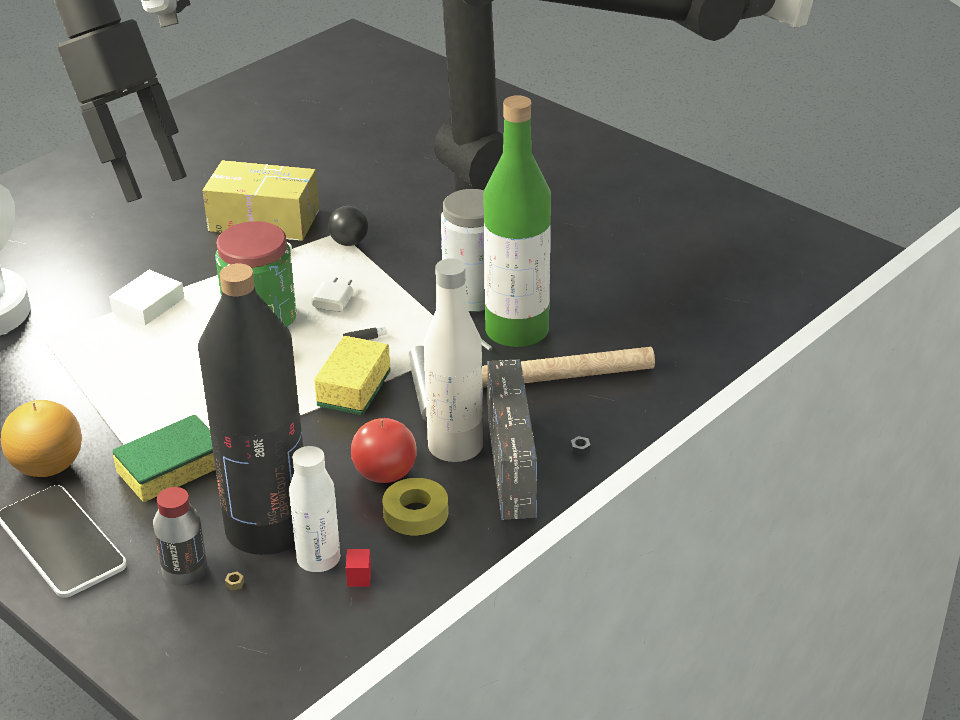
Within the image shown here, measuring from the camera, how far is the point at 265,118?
234.2 centimetres

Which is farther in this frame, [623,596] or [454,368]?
[454,368]

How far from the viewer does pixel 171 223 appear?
2.115 meters

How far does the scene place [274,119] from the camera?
7.675 ft

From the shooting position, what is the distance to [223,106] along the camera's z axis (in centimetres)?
237.3

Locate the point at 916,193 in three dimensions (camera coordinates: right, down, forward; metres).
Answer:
(1.001, -0.382, 3.685)

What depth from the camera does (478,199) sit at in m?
1.892

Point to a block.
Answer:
[358, 567]

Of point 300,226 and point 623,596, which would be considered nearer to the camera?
point 623,596

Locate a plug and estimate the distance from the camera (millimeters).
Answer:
[367, 333], 1891 millimeters

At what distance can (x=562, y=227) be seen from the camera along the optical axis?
2095 millimetres

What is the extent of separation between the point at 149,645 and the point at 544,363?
1.822 ft

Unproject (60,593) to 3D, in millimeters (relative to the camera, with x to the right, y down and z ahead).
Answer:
(-408, 227, 1564)

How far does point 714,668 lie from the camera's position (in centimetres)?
173.0

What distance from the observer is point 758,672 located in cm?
183.5

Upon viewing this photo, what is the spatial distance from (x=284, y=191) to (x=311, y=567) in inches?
24.89

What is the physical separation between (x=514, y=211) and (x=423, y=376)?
210 millimetres

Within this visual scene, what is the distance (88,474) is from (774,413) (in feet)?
2.373

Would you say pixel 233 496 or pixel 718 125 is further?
pixel 718 125
